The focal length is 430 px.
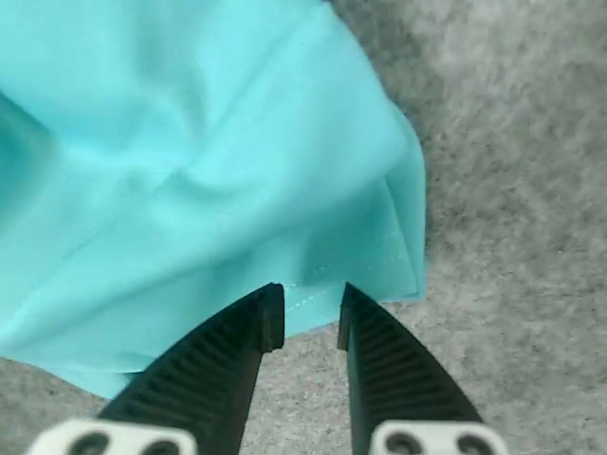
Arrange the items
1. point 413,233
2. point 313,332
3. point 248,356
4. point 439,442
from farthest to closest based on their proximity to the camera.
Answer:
1. point 313,332
2. point 413,233
3. point 248,356
4. point 439,442

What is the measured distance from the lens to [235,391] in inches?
3.52

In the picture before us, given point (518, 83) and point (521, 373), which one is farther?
point (521, 373)

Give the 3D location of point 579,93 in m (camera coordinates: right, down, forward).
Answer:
(0.069, -0.035, 0.112)

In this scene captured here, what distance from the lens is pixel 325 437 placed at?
0.181 meters

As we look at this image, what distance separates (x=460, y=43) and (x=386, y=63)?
0.019 meters

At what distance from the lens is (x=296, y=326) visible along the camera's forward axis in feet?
0.451

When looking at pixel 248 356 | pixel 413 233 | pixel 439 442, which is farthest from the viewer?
pixel 413 233

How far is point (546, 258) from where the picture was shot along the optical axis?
0.446ft

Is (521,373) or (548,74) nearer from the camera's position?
(548,74)

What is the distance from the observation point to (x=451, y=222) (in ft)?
0.430

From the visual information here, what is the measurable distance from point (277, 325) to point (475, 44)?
9.1 centimetres

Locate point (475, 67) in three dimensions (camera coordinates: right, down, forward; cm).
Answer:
(4.2, -4.1, 11.0)

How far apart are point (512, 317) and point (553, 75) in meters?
0.079

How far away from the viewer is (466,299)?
0.144m

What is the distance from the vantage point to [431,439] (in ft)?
0.242

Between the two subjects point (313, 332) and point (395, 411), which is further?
point (313, 332)

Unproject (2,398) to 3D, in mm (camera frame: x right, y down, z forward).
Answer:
(-130, 71, 177)

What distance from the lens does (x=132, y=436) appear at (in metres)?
0.072

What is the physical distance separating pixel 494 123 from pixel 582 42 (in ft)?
0.089

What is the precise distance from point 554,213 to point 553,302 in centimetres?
3.4

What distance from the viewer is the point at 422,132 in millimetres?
119

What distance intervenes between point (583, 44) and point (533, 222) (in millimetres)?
50
